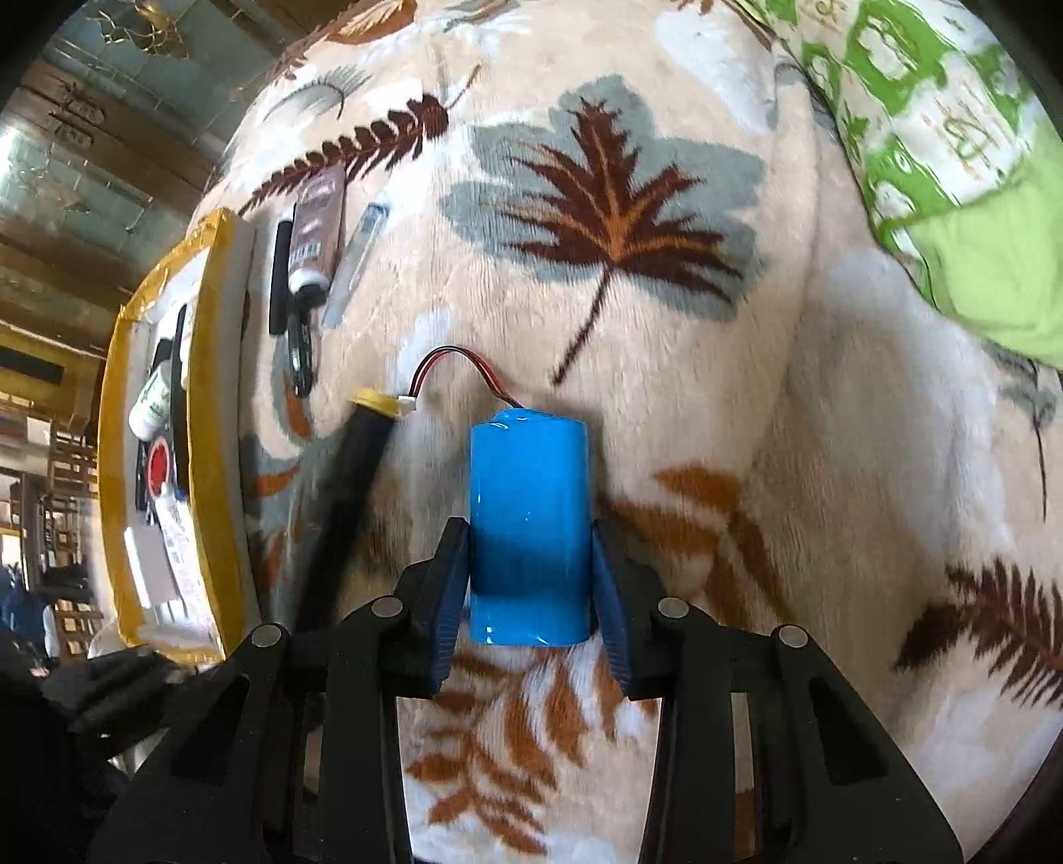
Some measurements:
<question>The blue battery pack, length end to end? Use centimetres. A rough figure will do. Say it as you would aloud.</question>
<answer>Seven centimetres.</answer>
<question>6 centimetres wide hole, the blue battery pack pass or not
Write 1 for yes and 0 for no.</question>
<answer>1</answer>
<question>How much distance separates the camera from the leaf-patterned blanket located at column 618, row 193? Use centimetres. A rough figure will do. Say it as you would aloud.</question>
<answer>Fourteen centimetres.</answer>
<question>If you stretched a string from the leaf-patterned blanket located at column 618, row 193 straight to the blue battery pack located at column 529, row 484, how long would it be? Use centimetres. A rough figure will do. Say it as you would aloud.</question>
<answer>Eleven centimetres.</answer>
